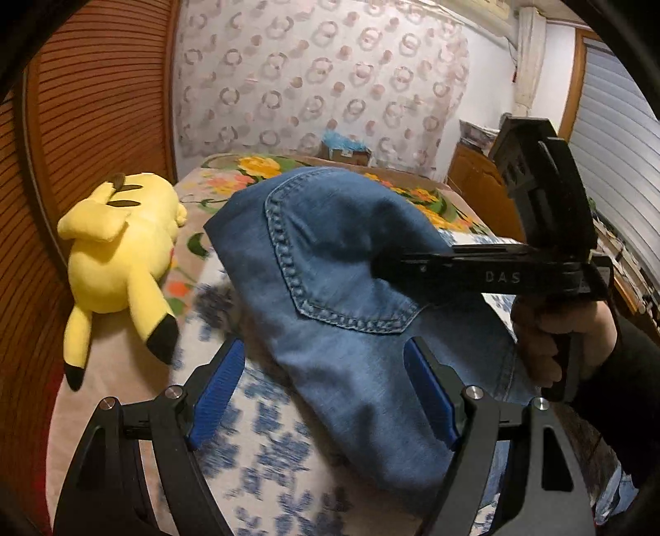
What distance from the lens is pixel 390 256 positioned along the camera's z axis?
17.0cm

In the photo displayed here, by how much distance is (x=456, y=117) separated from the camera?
158.3 centimetres

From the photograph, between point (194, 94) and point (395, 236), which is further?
point (194, 94)

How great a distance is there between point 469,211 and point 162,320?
137.2cm

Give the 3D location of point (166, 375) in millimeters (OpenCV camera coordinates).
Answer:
(-259, 164, 344)

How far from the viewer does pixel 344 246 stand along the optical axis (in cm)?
16.6

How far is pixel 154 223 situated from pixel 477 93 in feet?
7.732

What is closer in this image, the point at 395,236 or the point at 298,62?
the point at 395,236

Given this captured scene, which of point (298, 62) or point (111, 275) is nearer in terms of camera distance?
point (111, 275)

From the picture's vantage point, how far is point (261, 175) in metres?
1.004

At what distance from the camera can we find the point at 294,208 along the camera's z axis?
0.157 metres

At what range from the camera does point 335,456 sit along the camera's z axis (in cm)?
13.5

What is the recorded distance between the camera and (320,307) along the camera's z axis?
0.153 m

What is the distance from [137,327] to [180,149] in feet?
6.235

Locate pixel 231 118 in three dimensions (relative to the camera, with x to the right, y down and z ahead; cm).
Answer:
(-65.7, -114.6, 150.6)

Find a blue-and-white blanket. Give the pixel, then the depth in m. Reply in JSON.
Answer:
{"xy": [264, 461], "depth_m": 0.125}

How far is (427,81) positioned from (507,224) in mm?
1197

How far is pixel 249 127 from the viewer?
5.155ft
